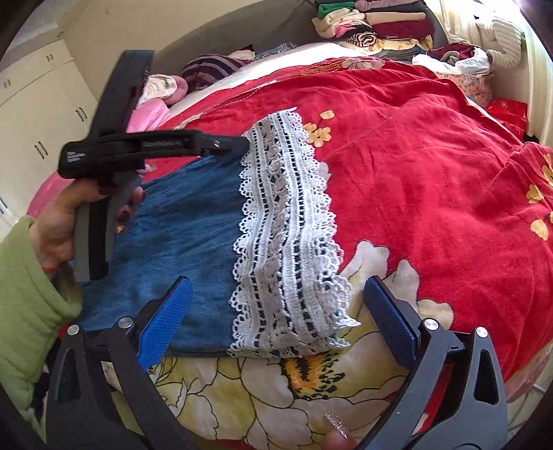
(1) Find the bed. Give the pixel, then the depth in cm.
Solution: (x=432, y=155), 14.0 cm
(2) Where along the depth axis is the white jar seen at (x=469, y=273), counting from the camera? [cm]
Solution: There isn't a white jar in this view.
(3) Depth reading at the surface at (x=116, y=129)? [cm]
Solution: 11.2 cm
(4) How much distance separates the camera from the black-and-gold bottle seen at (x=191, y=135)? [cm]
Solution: I don't see any black-and-gold bottle in this image.
